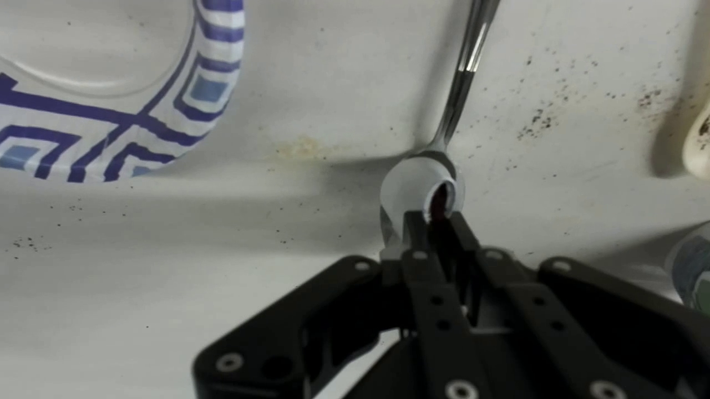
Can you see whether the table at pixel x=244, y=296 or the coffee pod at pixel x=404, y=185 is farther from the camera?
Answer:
That would be the table.
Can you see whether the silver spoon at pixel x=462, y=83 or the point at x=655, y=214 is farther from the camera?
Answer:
That would be the point at x=655, y=214.
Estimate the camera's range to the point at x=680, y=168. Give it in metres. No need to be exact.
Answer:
0.20 m from the camera.
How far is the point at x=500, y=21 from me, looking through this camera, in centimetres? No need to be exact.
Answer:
Roughly 16 cm.
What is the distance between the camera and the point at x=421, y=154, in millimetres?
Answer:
Roughly 195 mm from the viewpoint.
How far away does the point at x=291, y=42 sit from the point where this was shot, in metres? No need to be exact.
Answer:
0.17 m or so.
